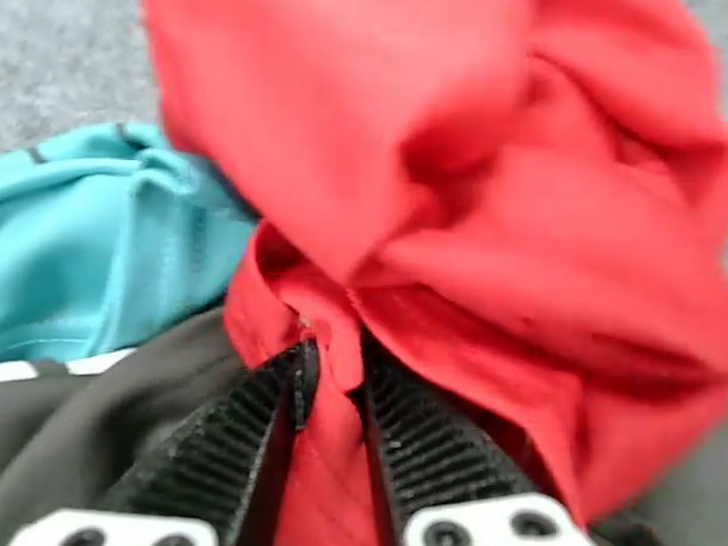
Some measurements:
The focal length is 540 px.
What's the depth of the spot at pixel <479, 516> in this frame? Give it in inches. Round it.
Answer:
3 inches
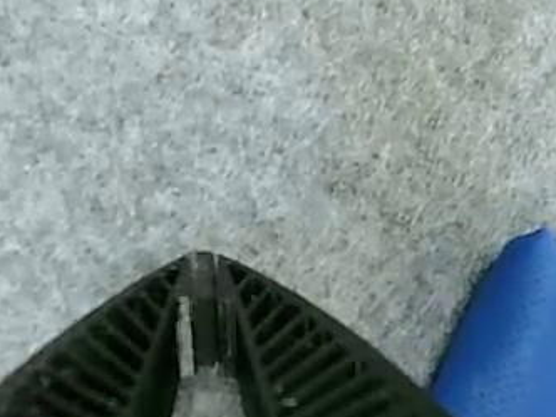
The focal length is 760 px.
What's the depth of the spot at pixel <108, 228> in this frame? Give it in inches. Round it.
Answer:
5 inches
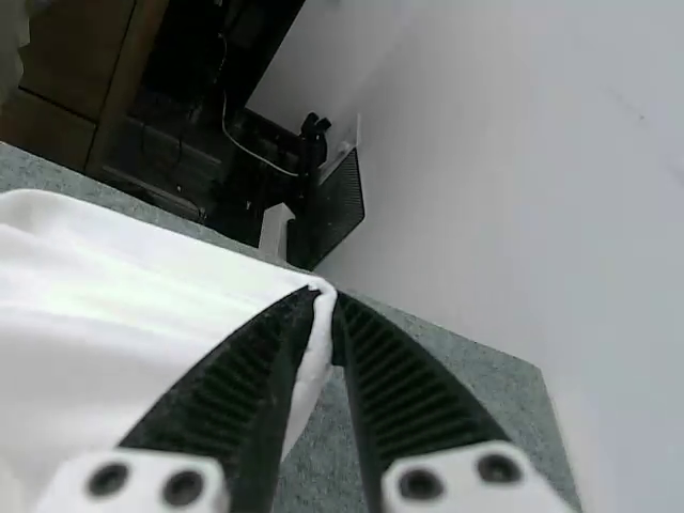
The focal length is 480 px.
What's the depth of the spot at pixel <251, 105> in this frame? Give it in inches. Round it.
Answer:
71 inches
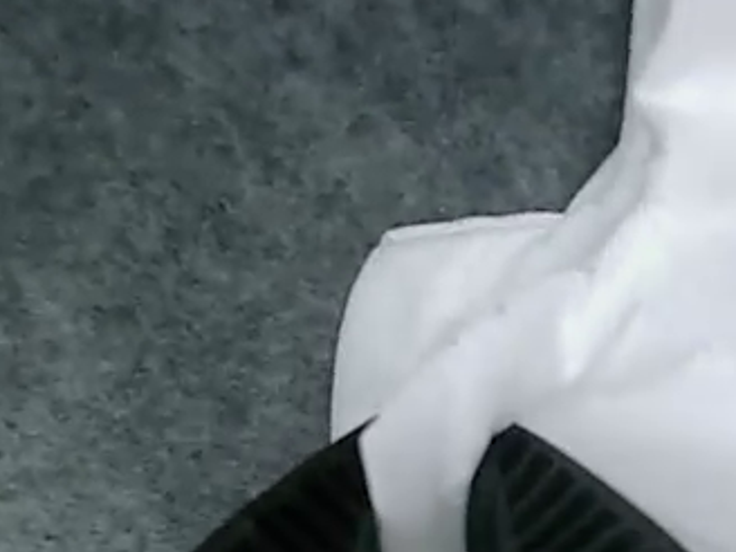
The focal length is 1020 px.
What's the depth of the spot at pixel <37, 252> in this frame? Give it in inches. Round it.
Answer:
7 inches
